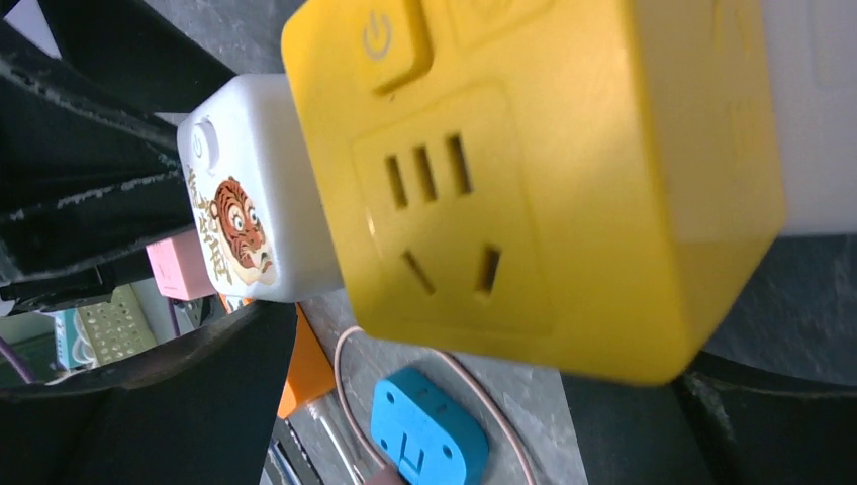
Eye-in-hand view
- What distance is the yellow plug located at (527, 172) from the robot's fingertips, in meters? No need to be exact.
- 0.10 meters
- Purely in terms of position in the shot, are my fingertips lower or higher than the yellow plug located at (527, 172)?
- lower
